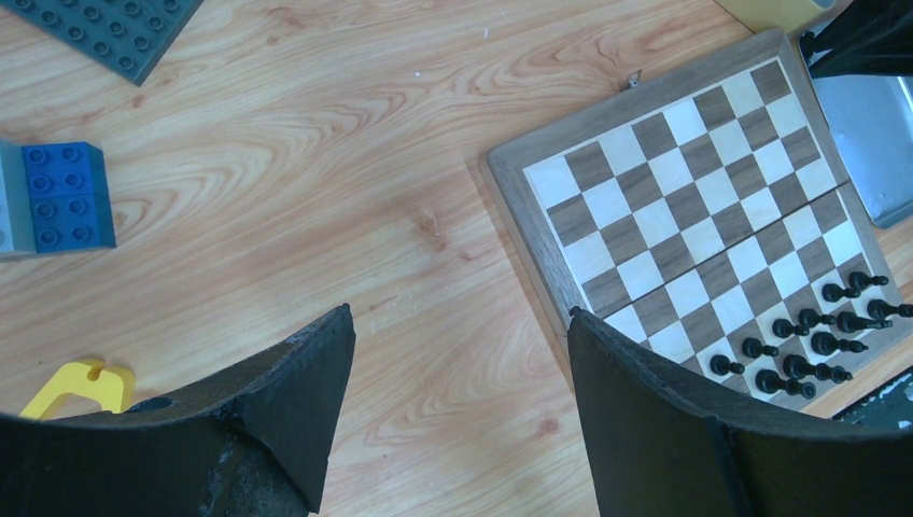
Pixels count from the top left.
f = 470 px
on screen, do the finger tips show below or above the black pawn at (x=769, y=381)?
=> Above
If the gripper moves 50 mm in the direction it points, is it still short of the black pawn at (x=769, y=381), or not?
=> Yes
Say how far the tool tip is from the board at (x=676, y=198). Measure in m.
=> Approximately 0.271 m
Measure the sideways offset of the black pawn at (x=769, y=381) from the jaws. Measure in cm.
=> 23.7 cm right
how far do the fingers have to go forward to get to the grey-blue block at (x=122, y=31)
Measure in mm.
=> Approximately 218 mm
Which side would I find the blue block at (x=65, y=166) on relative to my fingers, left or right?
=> Left
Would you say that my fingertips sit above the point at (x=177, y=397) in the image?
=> Yes
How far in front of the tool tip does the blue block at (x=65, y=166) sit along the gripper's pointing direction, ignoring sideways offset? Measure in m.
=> Approximately 0.135 m
